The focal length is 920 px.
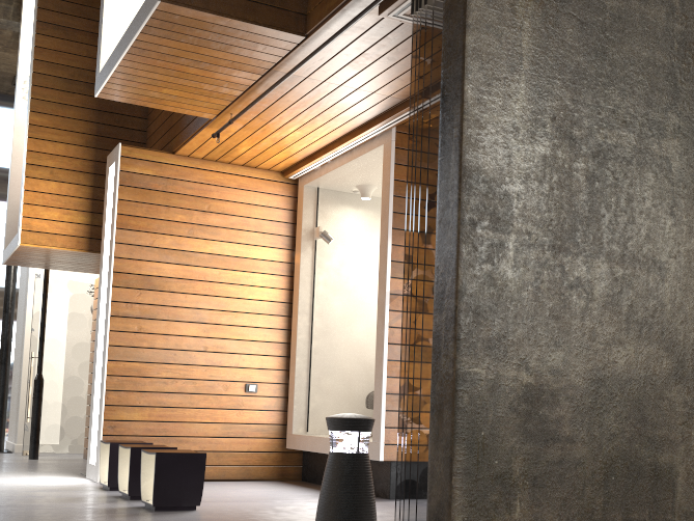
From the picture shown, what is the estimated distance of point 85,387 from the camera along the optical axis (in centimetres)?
1271

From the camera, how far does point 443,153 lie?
3027 mm

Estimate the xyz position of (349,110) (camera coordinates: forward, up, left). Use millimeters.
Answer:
(7368, 1175, -22)

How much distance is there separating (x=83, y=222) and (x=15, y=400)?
455cm

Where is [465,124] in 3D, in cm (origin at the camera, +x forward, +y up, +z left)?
(294, 43, -38)

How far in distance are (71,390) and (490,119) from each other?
10.6 meters

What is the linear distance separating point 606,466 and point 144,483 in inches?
166

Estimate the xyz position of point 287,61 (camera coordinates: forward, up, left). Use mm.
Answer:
(6434, 1348, 396)

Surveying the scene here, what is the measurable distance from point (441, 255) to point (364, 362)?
6.41 metres

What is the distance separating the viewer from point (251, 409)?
29.2 feet

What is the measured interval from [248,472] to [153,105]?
3547mm

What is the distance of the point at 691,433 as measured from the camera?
3.20 m

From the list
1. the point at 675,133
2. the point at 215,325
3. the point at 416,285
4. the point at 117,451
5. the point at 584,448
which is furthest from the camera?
the point at 215,325

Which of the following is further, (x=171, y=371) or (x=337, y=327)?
(x=337, y=327)

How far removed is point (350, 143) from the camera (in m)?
8.03

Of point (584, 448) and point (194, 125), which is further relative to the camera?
point (194, 125)

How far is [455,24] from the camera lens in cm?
305

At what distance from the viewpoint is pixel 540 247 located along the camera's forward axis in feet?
9.87

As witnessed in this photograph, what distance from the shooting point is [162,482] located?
6.13 metres

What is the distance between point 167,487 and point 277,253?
351 cm

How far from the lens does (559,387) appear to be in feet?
9.74

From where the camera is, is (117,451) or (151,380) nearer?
(117,451)

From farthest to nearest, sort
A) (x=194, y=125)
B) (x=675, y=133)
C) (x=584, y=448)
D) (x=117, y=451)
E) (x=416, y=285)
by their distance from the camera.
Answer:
(x=194, y=125)
(x=117, y=451)
(x=416, y=285)
(x=675, y=133)
(x=584, y=448)
